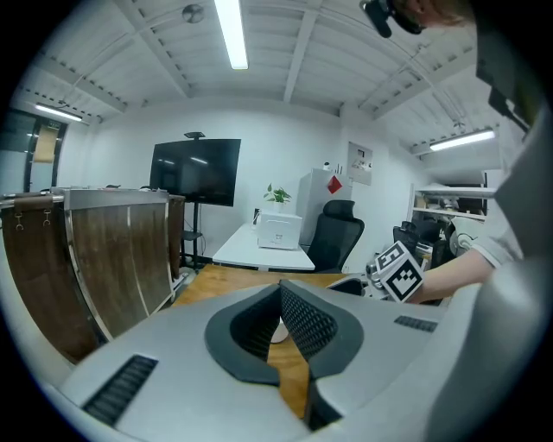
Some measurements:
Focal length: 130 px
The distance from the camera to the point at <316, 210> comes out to 1.36 meters.
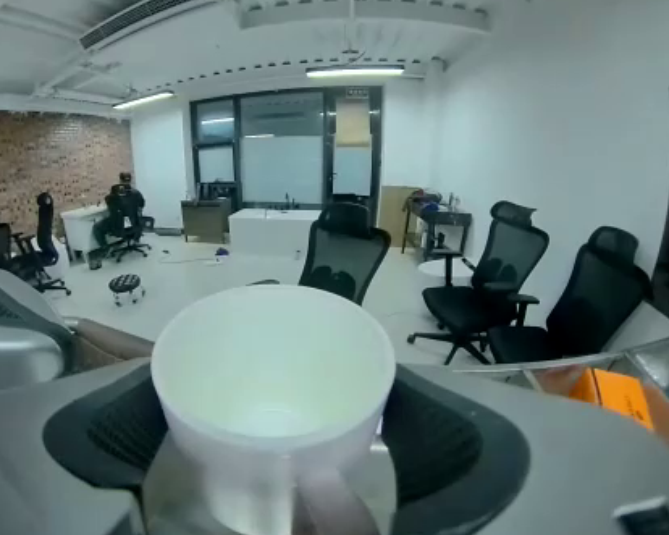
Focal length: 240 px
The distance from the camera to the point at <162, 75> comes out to 2.54 meters.
